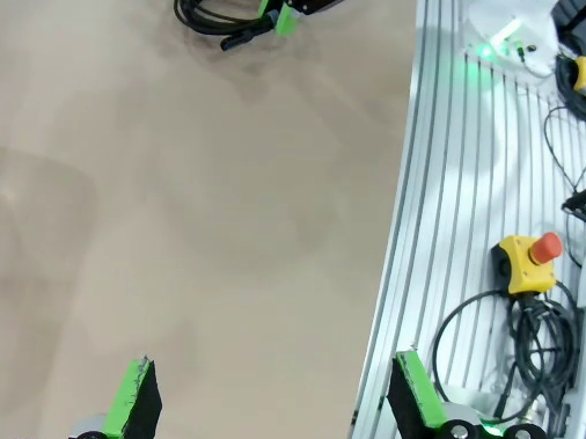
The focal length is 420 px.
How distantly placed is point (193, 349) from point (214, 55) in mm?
299

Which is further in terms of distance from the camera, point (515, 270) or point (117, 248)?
point (515, 270)

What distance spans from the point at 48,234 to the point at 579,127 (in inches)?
37.39

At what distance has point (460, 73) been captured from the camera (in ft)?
2.274

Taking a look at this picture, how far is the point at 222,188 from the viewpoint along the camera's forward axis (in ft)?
1.241

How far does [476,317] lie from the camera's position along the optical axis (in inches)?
21.73

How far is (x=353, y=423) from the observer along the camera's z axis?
478mm

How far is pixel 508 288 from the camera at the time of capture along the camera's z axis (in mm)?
540

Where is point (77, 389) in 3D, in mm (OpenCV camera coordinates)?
(-180, 140, 298)

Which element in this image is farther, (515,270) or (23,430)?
(515,270)

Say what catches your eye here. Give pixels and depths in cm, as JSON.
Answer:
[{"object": "ribbed metal rail", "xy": [462, 217], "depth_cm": 59.7}]

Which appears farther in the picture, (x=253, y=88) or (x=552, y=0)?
(x=552, y=0)

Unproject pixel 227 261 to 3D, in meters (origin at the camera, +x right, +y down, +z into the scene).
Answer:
(-0.056, 0.036, 0.359)

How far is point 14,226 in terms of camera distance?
0.327 metres

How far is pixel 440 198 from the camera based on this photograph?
598 mm

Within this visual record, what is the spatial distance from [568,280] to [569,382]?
17.6cm

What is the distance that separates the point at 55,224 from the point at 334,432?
1.017 feet

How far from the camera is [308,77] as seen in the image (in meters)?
0.437
